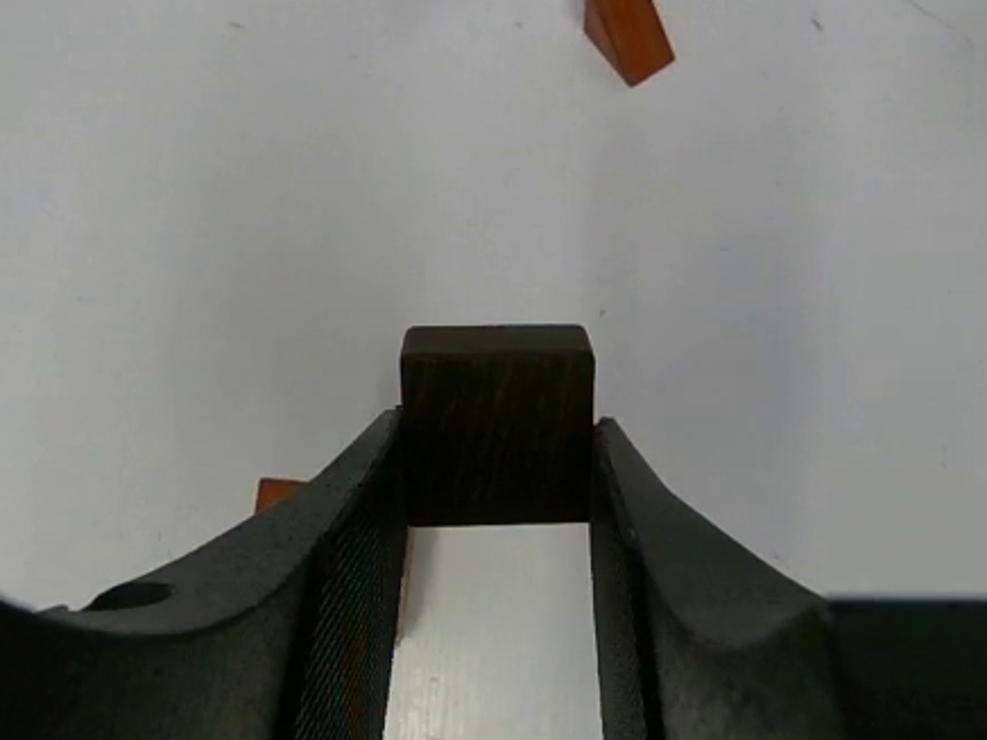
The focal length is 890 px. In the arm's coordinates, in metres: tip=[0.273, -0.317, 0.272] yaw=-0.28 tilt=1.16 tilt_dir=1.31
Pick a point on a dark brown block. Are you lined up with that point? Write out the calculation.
Dark brown block: at (496, 426)
Spot straight below the gripper: (500, 434)
Error right in the image ~ 0.000 m
Error up in the image ~ 0.000 m
Image right, in the arm's axes = (cos(yaw), sin(yaw)) = (cos(-0.28), sin(-0.28)) = (0.961, -0.276)
Image up, in the arm's axes = (-sin(yaw), cos(yaw)) = (0.276, 0.961)
Move = error right * image right + error up * image up = 0.000 * (0.961, -0.276) + 0.000 * (0.276, 0.961) = (0.000, 0.000) m
Goal = tip + move = (0.273, -0.317) + (0.000, 0.000) = (0.273, -0.317) m
Length of the move = sqrt(0.000**2 + 0.000**2) = 0.000 m
Lined up (within 0.02 m)? 0.000 < 0.02, so yes
